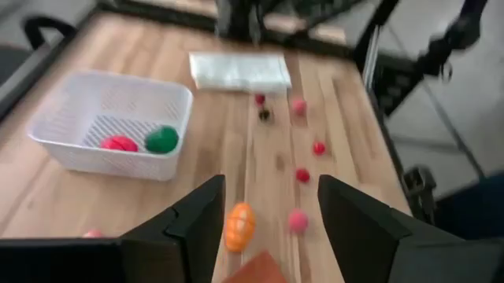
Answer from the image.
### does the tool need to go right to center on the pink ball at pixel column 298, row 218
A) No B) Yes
B) Yes

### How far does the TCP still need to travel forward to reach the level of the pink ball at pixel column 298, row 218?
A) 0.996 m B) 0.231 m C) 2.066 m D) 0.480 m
B) 0.231 m

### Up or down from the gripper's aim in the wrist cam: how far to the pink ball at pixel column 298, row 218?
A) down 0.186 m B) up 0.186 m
A) down 0.186 m

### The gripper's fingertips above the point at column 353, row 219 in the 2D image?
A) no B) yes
B) yes

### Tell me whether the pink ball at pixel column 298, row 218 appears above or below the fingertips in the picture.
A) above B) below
B) below

